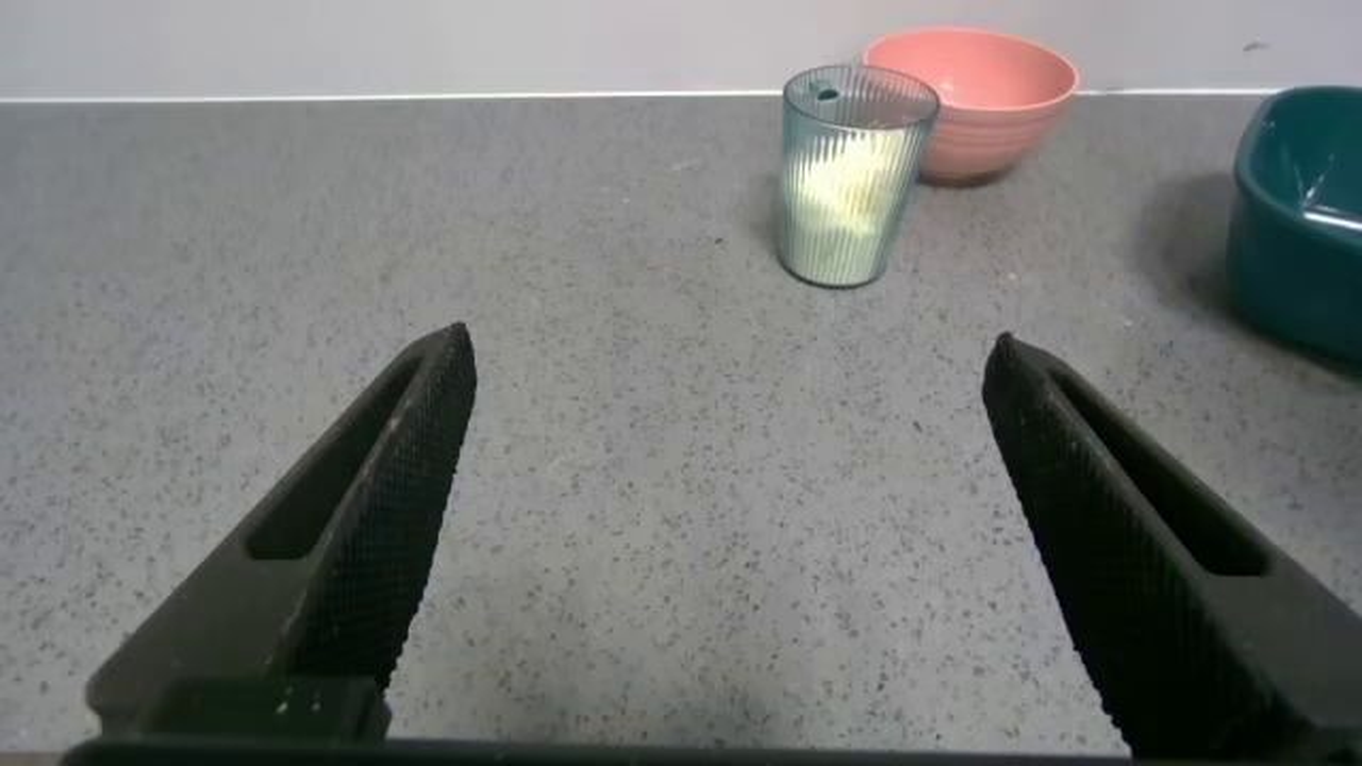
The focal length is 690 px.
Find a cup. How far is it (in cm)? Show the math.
Pixel: (854, 175)
Opposite edges: (815, 284), (870, 66)
Apparent size = sqrt((870 - 815)**2 + (284 - 66)**2) = 225 px
True size ~ 13.1 cm
Depth = focal length * true size / apparent size = 690 * 13.1 / 225 = 40.2 cm
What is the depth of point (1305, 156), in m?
0.45
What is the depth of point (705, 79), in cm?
62.5
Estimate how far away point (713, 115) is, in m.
0.60
